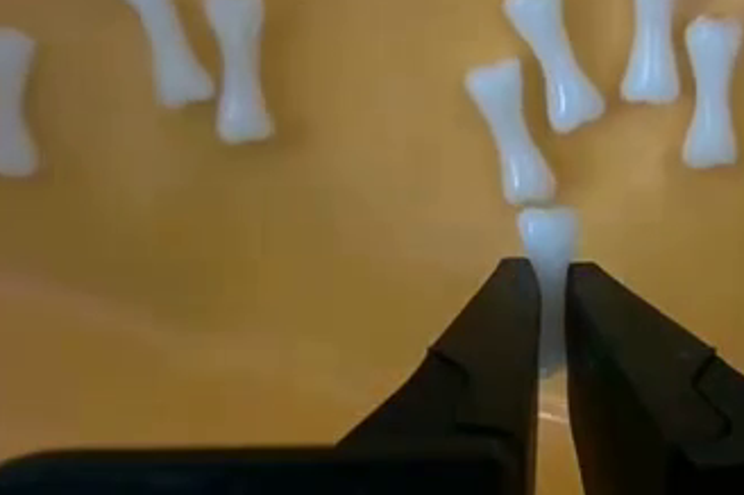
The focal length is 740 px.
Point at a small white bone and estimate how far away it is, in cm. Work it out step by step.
Position in the image: (3, 48)
Edge pixels: (2, 28), (6, 175)
Span in the image = sqrt((6 - 2)^2 + (175 - 28)^2) = 147 px
Actual span ≈ 2.5 cm
Depth = focal length * actual span / span in the image = 740 * 2.5 / 147 = 12.6 cm
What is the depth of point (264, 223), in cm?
12.9
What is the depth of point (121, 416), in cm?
12.6
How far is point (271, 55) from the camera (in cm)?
12.0
